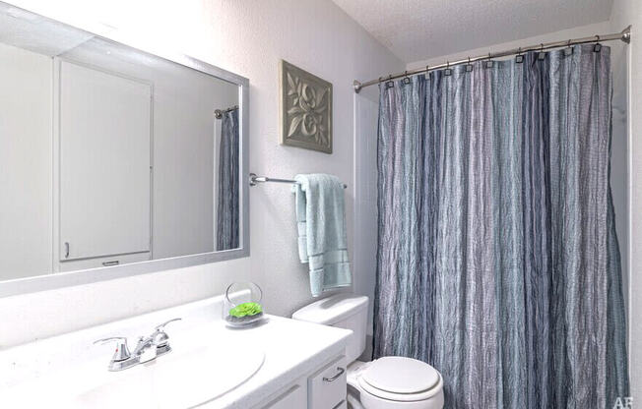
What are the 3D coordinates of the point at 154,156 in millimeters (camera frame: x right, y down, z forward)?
(-545, -156, 1169)

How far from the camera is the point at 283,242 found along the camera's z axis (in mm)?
1684

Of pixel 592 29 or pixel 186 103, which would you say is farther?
pixel 592 29

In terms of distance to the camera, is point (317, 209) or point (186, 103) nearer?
point (186, 103)

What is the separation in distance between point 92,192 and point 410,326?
1.72 metres

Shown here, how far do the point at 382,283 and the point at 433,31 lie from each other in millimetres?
1671

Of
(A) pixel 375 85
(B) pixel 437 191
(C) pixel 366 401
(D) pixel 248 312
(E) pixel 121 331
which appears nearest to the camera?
(E) pixel 121 331

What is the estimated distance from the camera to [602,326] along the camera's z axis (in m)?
1.60

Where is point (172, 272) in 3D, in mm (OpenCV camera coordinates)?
(-500, 231, 1209)

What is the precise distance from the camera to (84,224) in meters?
0.99

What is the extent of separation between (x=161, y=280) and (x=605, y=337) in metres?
1.87

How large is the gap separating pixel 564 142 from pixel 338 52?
1.28 meters

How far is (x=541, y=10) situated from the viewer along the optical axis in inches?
82.7

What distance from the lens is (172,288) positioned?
121 centimetres

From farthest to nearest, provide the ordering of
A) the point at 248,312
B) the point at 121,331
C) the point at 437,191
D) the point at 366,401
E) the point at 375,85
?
the point at 375,85, the point at 437,191, the point at 366,401, the point at 248,312, the point at 121,331

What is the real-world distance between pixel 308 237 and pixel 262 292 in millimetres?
316

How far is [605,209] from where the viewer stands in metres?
1.61

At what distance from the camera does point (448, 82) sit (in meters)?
1.96

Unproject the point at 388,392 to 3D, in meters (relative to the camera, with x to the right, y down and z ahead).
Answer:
(0.29, 0.82, 1.55)

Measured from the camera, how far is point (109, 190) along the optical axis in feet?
3.42

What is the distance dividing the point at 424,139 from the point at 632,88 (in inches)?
35.6

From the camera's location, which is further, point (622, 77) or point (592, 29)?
point (592, 29)

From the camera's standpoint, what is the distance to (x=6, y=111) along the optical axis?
0.84m
